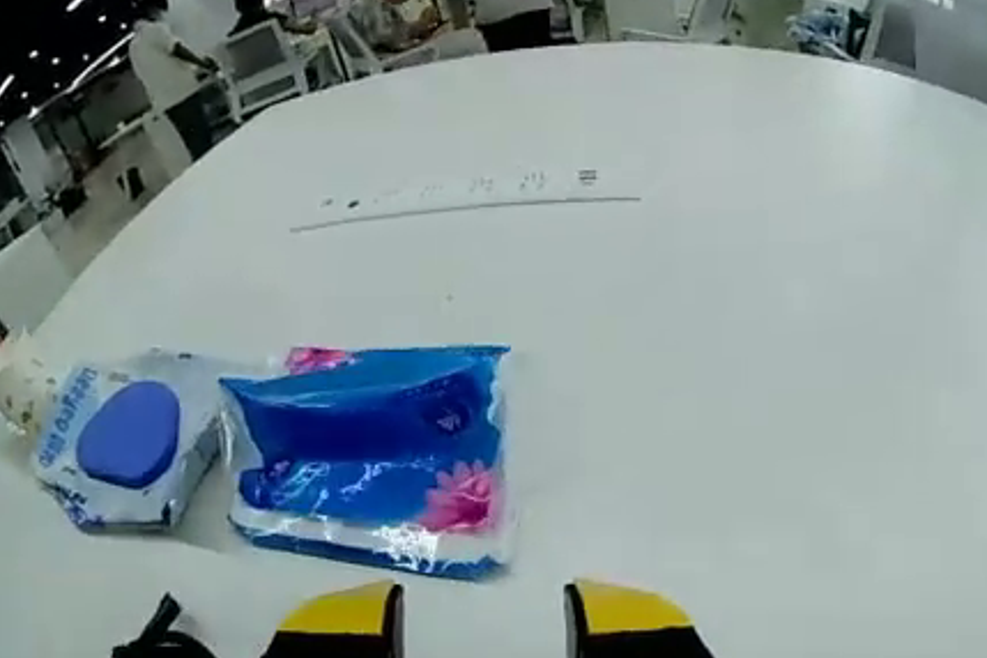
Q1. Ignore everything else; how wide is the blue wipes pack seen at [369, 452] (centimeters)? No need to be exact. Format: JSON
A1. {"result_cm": 8}

